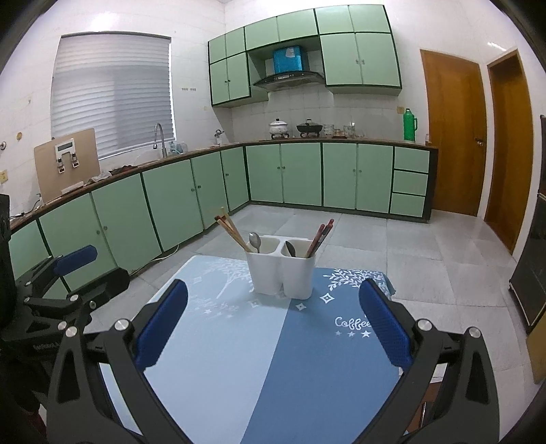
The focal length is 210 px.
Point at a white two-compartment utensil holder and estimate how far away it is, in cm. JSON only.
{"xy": [273, 268], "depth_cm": 44.4}
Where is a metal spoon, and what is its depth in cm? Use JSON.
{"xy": [255, 239], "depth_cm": 48.0}
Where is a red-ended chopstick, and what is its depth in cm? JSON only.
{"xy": [319, 233], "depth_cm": 34.1}
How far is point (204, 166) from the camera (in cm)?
186.4
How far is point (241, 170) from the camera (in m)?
2.429
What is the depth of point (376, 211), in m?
1.997
